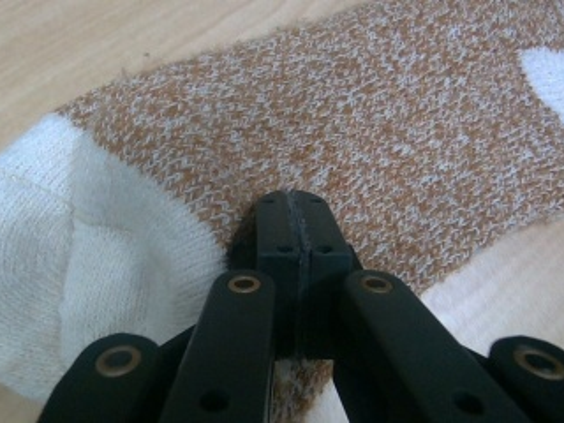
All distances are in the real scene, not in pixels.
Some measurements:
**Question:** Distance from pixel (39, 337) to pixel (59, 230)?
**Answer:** about 2.7 cm

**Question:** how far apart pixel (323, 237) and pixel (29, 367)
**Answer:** about 7.5 cm

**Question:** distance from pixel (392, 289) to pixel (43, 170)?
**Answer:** about 9.1 cm

